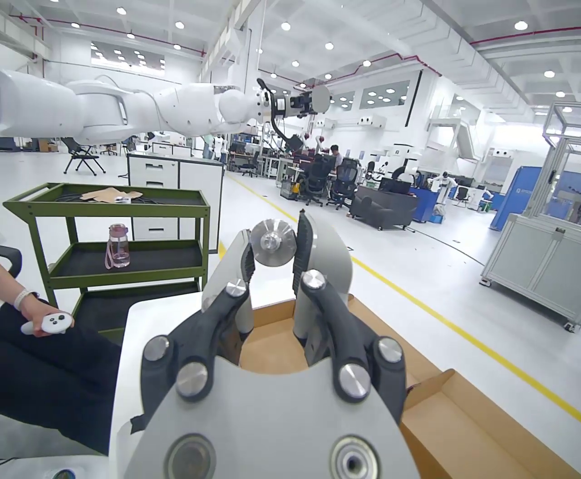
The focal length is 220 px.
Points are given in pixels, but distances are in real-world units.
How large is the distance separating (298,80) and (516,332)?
7396 millimetres

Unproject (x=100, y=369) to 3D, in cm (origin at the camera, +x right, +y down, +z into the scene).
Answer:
(-55.0, 41.3, 60.8)

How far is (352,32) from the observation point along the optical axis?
409.7cm

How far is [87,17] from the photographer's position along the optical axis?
4.401 metres

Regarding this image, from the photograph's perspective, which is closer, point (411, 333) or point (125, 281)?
point (125, 281)

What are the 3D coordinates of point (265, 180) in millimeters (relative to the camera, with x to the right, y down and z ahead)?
(-558, -1423, 6185)

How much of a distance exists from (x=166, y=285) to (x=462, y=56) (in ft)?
18.406

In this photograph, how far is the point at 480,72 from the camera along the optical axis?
3758 mm

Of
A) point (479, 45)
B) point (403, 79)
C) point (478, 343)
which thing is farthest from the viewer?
point (403, 79)

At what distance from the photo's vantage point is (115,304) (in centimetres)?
119.1

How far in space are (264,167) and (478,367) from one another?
6069 mm

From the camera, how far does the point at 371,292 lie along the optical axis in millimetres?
1820

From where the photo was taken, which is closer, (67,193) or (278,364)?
(278,364)

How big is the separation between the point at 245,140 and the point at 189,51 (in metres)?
2.776

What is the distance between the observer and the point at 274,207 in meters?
3.910

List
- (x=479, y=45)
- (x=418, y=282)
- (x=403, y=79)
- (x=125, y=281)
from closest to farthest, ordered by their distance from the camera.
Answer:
(x=125, y=281) → (x=418, y=282) → (x=479, y=45) → (x=403, y=79)

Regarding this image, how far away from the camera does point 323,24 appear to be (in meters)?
4.009

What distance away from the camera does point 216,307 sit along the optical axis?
0.261ft

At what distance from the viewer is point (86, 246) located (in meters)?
1.102

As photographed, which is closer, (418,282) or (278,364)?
(278,364)

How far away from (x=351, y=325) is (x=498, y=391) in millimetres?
1743

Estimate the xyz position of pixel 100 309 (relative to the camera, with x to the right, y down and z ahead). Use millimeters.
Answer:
(-1000, 426, 1134)

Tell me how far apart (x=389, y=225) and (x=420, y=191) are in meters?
1.137
